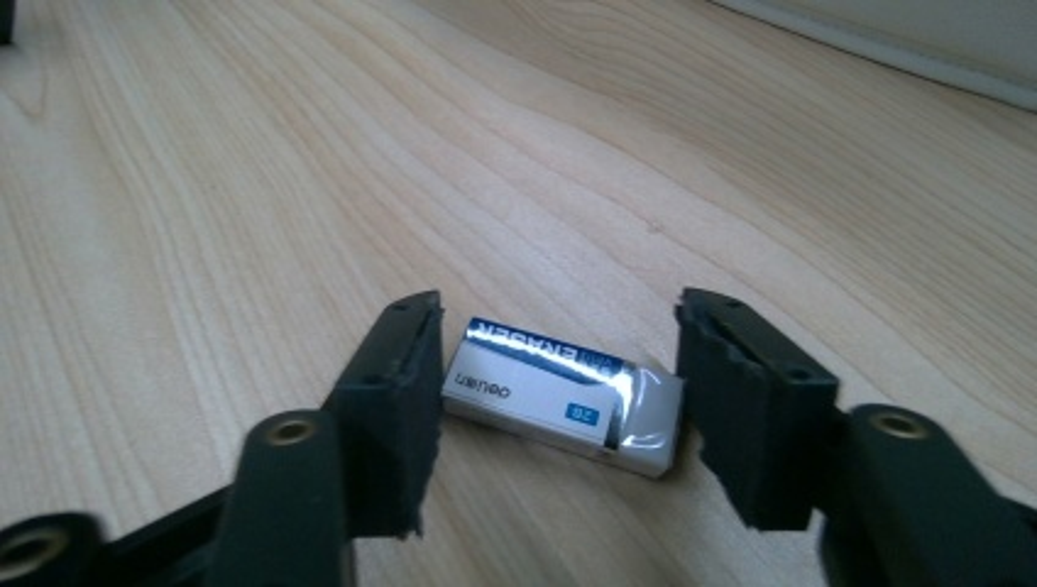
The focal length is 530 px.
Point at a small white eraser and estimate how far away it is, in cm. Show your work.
Location: (556, 397)
Edge pixels: (452, 357), (678, 429)
Size in the image = sqrt((678 - 452)**2 + (429 - 357)**2) = 237 px
Actual size ~ 3.8 cm
Depth = focal length * actual size / size in the image = 530 * 3.8 / 237 = 8.5 cm
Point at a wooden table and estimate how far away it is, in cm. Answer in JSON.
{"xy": [245, 184], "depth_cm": 13.7}
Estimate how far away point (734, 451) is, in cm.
7.3
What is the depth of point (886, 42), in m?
0.157
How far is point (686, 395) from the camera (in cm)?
8.8
